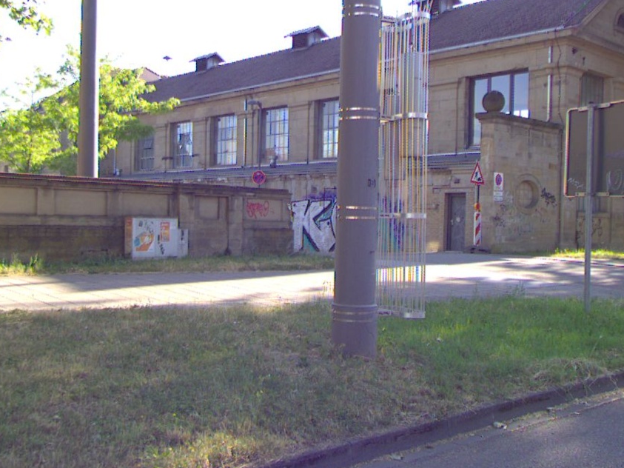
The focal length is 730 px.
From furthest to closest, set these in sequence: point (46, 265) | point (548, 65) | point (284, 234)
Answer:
point (548, 65)
point (284, 234)
point (46, 265)

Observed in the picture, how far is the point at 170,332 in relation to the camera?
7.52m

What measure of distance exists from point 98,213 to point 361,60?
919 centimetres

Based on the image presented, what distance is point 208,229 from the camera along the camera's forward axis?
16597 millimetres

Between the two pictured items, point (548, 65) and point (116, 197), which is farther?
point (548, 65)

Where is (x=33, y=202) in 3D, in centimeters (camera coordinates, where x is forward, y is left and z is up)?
(1380, 537, 59)

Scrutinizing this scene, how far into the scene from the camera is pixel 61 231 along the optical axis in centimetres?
1414

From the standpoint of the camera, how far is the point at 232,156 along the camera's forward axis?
42284 millimetres

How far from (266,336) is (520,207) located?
777 inches

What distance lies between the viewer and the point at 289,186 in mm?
18424

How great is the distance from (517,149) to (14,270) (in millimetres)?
18186

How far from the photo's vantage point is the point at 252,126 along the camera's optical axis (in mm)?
40409

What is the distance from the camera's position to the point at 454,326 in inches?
336

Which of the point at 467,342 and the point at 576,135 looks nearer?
the point at 467,342

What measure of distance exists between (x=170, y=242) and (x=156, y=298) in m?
5.73

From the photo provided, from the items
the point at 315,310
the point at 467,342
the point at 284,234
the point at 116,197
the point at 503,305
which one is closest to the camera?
the point at 467,342

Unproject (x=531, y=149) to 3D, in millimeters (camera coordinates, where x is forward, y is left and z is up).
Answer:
(26200, -7557, 2815)

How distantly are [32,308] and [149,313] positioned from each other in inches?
55.2

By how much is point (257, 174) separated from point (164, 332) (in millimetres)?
25664

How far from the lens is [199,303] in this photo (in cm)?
938

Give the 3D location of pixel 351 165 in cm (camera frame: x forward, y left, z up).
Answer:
(703, -37, 63)

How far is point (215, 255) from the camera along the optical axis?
606 inches
